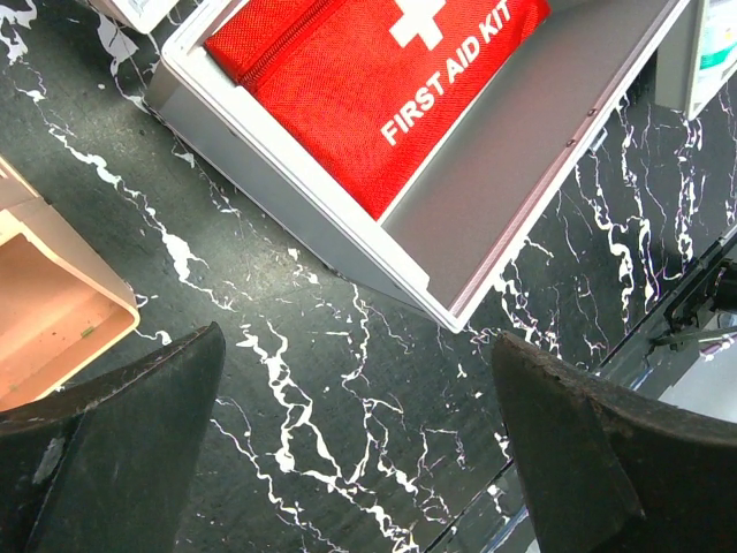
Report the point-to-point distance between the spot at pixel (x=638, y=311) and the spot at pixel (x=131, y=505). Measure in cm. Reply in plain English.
The Euclidean distance from the spot at pixel (x=638, y=311) to the spot at pixel (x=131, y=505) measures 53.8 centimetres.

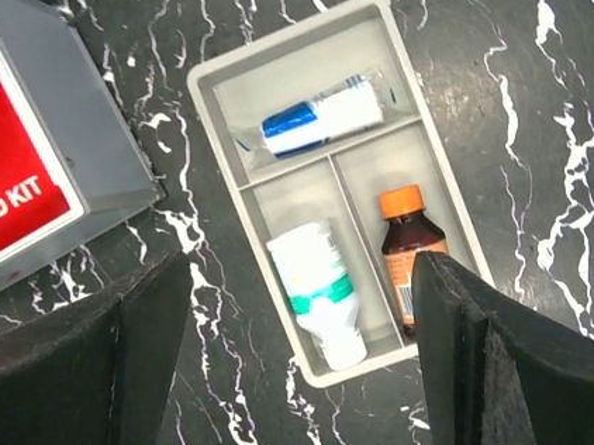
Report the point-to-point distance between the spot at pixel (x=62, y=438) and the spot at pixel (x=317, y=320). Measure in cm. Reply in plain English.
The Euclidean distance from the spot at pixel (x=62, y=438) to the spot at pixel (x=317, y=320) measures 30.0 centimetres.

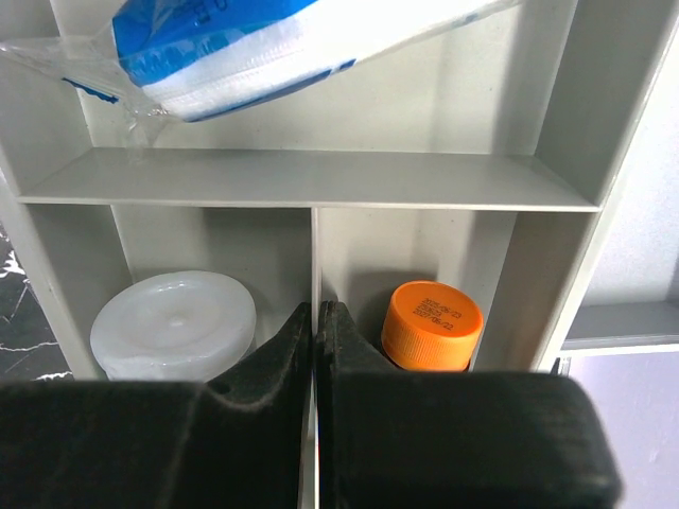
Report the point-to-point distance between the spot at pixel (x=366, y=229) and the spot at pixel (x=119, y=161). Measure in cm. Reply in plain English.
The Euclidean distance from the spot at pixel (x=366, y=229) to the spot at pixel (x=119, y=161) measures 7.8 centimetres.

